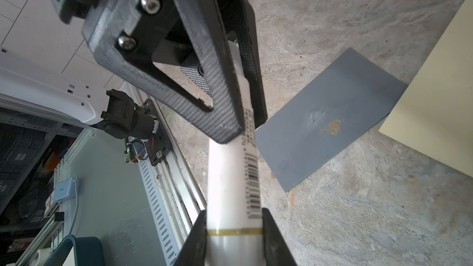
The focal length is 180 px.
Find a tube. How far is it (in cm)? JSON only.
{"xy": [232, 179], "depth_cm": 7.9}
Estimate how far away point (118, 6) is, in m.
0.08
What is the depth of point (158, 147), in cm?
46.9
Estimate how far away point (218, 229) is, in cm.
7.2
